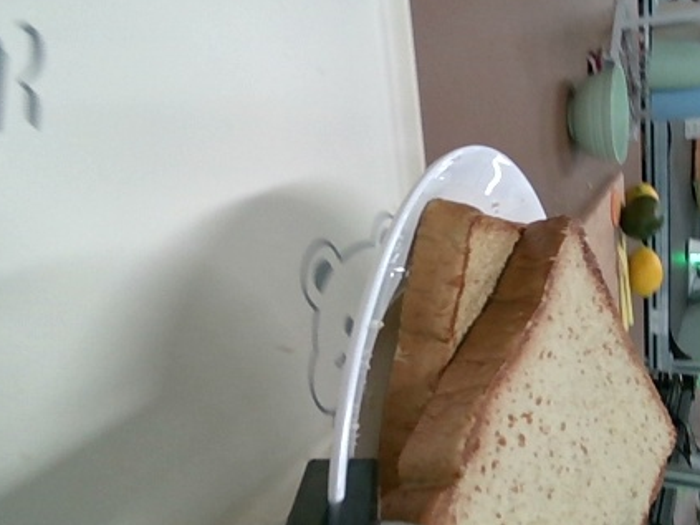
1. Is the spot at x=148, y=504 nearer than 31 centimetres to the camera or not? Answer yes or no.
yes
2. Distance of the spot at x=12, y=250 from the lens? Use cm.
About 19.0 centimetres from the camera.
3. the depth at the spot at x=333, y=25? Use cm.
32.8 centimetres, roughly.
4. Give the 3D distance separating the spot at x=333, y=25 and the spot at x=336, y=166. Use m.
It comes to 0.072 metres.
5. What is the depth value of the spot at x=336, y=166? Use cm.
It's about 33.2 centimetres away.
